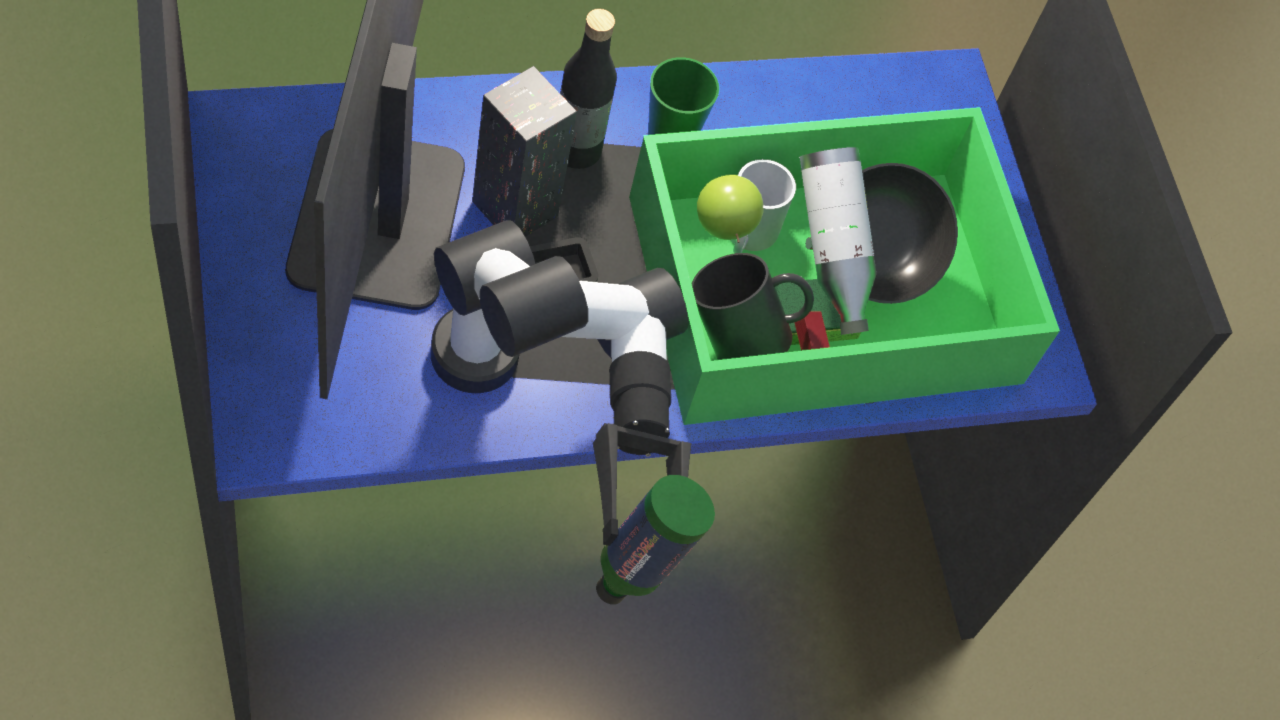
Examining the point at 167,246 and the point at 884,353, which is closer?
the point at 167,246

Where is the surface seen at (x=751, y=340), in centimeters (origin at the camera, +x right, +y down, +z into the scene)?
(11.9, -2.1, 191.9)

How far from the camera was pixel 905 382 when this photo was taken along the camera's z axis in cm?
197.5

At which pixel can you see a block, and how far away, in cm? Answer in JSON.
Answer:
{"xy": [812, 332], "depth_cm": 196.3}

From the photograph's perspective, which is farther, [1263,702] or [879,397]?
[1263,702]

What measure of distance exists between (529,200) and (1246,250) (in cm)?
166.3

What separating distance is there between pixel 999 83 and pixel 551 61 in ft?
2.668

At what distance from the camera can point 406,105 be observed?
180.5 cm

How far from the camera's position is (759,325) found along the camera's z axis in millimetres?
1911

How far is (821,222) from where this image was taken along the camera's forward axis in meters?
1.926

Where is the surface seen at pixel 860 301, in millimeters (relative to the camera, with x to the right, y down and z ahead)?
(237, -63, 1934)

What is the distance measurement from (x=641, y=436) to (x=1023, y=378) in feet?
1.683

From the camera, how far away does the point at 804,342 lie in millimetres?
1971

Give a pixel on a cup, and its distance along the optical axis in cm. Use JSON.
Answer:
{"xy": [681, 94], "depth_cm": 211.5}

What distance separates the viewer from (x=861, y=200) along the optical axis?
6.329ft

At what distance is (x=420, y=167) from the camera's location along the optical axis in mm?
2060

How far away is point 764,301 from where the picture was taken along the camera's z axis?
190.1cm

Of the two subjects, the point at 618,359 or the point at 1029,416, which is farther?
the point at 1029,416

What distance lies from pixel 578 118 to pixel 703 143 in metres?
0.144
